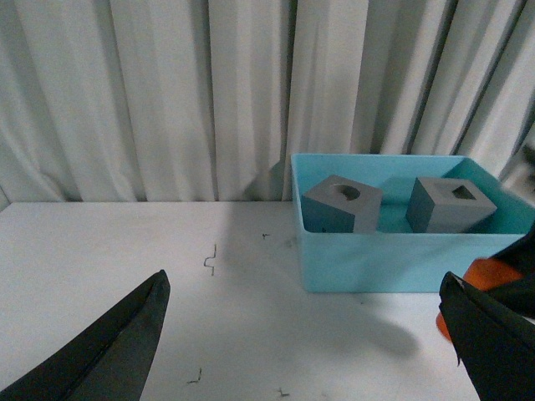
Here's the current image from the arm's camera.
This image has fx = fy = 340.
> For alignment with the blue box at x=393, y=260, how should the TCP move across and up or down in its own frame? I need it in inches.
Right by 5.7 inches, down by 7.5 inches
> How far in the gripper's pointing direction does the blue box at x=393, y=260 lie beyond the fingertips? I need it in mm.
240 millimetres
